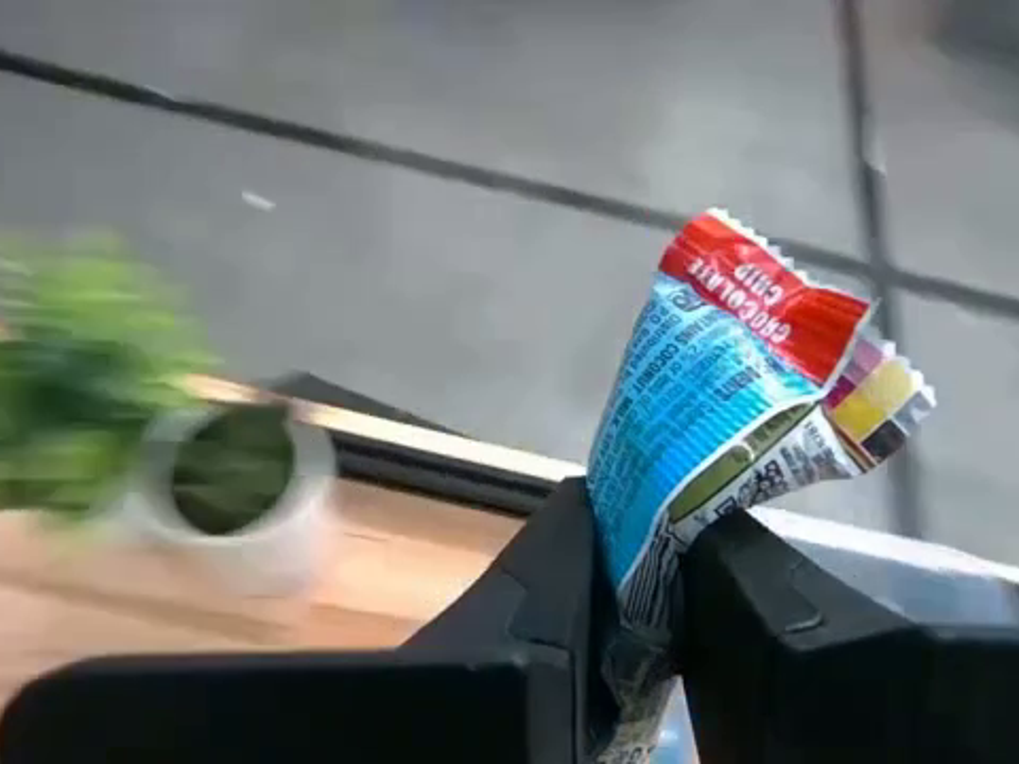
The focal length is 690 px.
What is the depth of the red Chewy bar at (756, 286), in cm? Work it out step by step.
Actual span ≈ 2.7 cm
Edges: (680, 235), (848, 347)
Span in the image = √((848 − 680)² + (347 − 235)²) = 202 px
Distance = focal length × actual span / span in the image = 690 × 2.7 / 202 = 9.2 cm
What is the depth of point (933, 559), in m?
0.336
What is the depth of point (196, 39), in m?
2.050
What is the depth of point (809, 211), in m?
1.865
